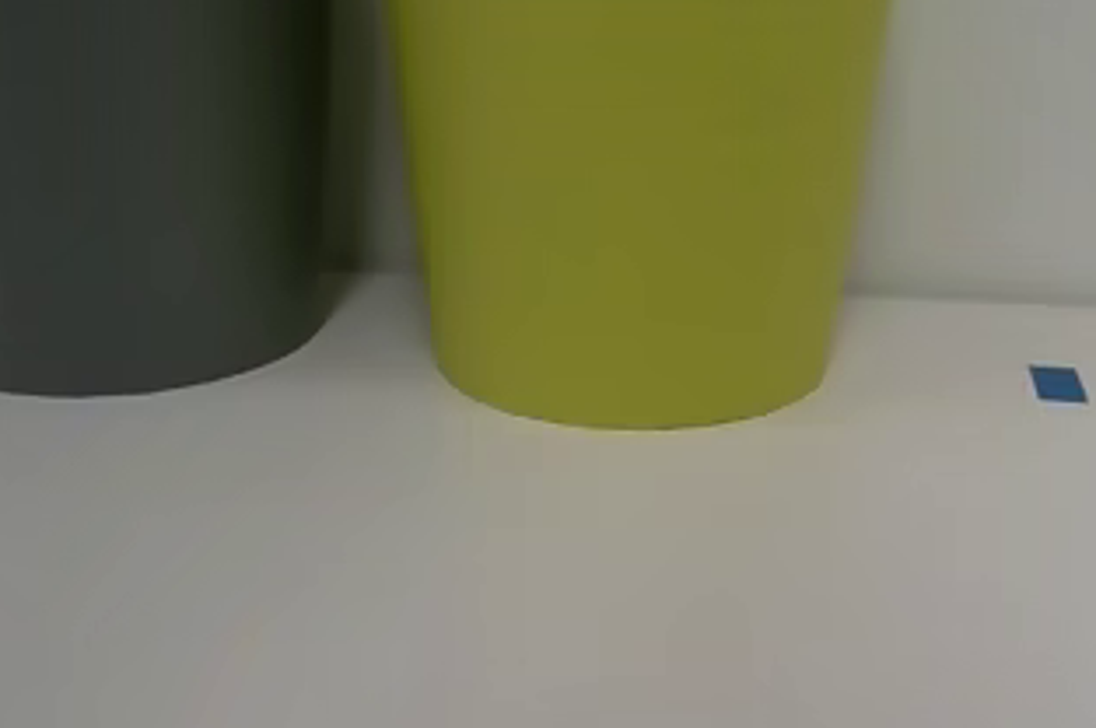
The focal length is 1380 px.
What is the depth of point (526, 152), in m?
0.453
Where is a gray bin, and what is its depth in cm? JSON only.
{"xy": [85, 50], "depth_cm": 44.9}
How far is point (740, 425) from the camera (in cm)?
49.7
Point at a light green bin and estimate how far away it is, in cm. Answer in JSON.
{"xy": [646, 64], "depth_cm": 43.2}
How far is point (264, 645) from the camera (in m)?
0.356
